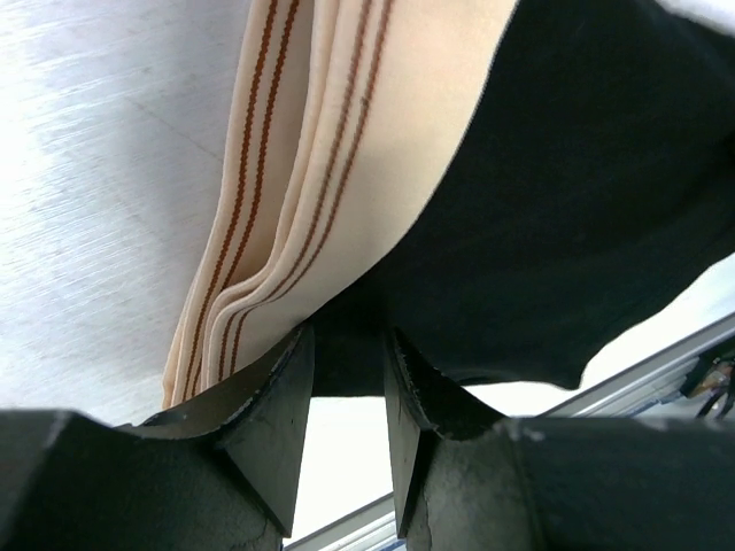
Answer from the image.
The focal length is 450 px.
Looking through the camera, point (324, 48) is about 8.5 cm away.
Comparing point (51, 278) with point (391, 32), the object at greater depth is point (51, 278).
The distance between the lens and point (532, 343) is 21.9 cm.
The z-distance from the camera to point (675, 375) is 37.7 cm.
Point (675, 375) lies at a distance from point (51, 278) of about 44.0 cm.
